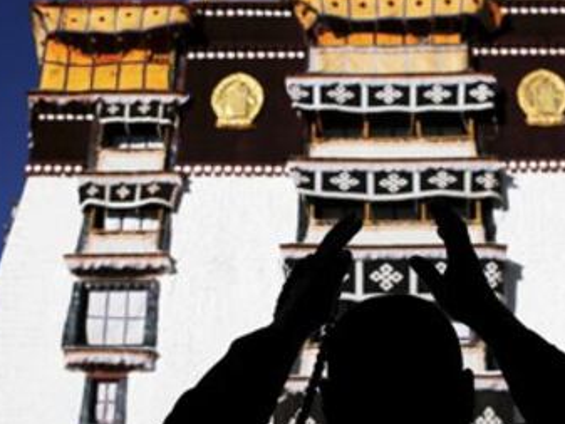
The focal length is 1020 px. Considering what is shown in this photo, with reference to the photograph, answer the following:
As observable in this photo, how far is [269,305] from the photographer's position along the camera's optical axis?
23646 millimetres

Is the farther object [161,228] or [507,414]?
[161,228]

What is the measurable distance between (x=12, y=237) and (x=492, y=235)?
11613mm

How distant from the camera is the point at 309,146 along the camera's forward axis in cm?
2584

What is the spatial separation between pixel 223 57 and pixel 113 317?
7.86 metres

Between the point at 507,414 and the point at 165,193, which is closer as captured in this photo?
the point at 507,414

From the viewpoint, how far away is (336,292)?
1978 mm

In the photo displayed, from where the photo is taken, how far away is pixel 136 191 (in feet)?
83.1

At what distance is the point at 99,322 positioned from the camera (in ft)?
78.7

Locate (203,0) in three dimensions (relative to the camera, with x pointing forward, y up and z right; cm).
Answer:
(2841, 579, -213)

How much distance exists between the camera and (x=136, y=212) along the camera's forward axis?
1002 inches

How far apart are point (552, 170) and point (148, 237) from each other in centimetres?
1018

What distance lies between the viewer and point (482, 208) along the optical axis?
2458 centimetres

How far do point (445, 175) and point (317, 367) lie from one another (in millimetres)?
23042

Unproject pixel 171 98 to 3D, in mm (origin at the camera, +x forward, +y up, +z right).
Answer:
(26452, 2909, -2801)

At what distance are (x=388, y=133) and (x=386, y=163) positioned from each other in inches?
57.6

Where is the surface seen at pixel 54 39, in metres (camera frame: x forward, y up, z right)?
(27.93, 4.59, -6.03)

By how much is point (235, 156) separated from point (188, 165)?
1.20m

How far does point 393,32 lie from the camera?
2711 centimetres

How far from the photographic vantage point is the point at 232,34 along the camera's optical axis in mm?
27891

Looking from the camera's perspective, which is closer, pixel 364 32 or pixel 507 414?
pixel 507 414
